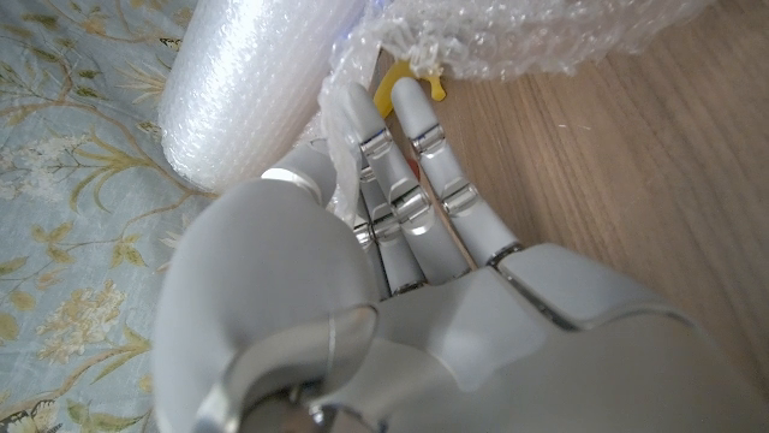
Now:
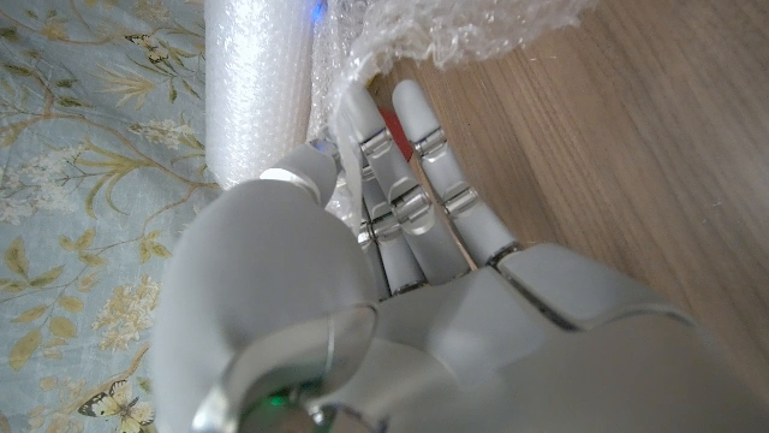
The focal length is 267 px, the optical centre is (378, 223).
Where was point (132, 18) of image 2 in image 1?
[171, 23]
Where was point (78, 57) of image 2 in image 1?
[109, 51]
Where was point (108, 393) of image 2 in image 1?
[30, 413]
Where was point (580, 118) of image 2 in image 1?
[615, 212]
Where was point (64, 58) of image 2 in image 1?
[95, 50]
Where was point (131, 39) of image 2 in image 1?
[165, 41]
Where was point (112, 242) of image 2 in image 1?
[86, 240]
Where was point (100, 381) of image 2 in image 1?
[25, 397]
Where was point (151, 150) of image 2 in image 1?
[155, 151]
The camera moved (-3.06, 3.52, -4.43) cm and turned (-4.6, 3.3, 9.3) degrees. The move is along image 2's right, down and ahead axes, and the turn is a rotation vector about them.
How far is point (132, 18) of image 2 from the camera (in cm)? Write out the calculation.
In image 1: (171, 23)
Lens distortion: small, but non-square pixels can throw off triangulation
Depth ~ 62.6 cm
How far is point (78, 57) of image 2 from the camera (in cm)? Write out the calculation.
In image 1: (109, 51)
Lens distortion: small, but non-square pixels can throw off triangulation
Depth ~ 52.7 cm
